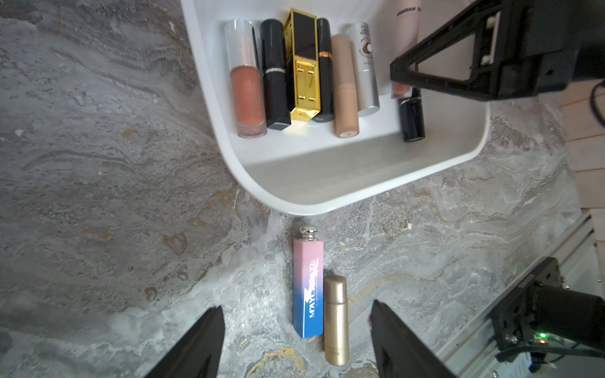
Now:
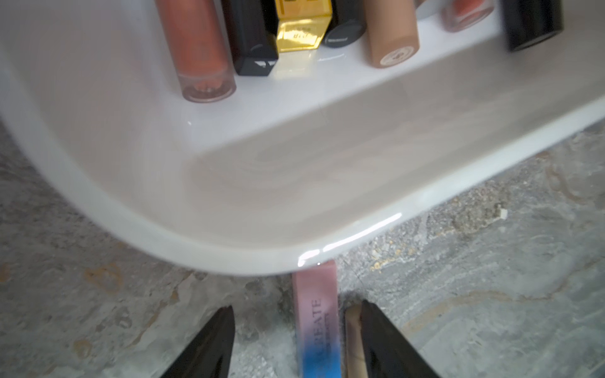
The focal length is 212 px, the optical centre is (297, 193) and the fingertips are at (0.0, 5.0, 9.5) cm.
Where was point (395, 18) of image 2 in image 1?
[348, 116]
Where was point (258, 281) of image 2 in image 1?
[272, 254]
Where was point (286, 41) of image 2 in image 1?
[295, 115]
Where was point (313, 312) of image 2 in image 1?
[310, 270]
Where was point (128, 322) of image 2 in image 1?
[186, 276]
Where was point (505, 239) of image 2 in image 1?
[411, 241]
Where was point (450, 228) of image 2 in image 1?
[382, 231]
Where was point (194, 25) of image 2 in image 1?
[254, 102]
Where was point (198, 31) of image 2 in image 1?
[255, 104]
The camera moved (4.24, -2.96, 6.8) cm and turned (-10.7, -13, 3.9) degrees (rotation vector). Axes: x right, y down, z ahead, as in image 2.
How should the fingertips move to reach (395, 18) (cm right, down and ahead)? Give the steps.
Match in image 1: (348, 116)
Lens distortion: small
Without the rotation = (348, 116) rotated by (10.7, 13, -3.9) degrees = (403, 52)
Disparity in y = 52 - 18 = 34 px
Pixels from centre = 52 - 193 = -141 px
Depth = (focal length * move down - pixels from centre * move ahead) / disparity = (212 * (-2.96) - (-141) * 6.8) / 34 = (-627.52 - (-958.8)) / 34 = 331.28 / 34 = 9.7 cm
Right of the camera ~ 4.6 cm
Down from the camera ~ -7.5 cm
From the fingertips = (right, down, depth) - fingertips = (4.6, -7.5, 9.7) - (0.0, 5.0, 9.5) = (4.6, -12.5, 0.2) cm
Is that point where the fingertips would close? no
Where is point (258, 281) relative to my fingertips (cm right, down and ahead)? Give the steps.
Match in image 1: (272, 254)
Lens distortion: small
Without the rotation = (272, 254) rotated by (10.7, 13, -3.9) degrees = (323, 213)
Disparity in y = 213 - 281 = -68 px
Pixels from centre = 213 - 193 = 20 px
Depth = (focal length * move down - pixels from centre * move ahead) / disparity = (212 * (-2.96) - 20 * 6.8) / (-68) = (-627.52 - 136) / (-68) = -763.52 / (-68) = 11.2 cm
Right of the camera ~ -2.1 cm
Down from the camera ~ 4.4 cm
From the fingertips = (right, down, depth) - fingertips = (-2.1, 4.4, 11.2) - (0.0, 5.0, 9.5) = (-2.1, -0.6, 1.7) cm
Is that point where the fingertips would close? no
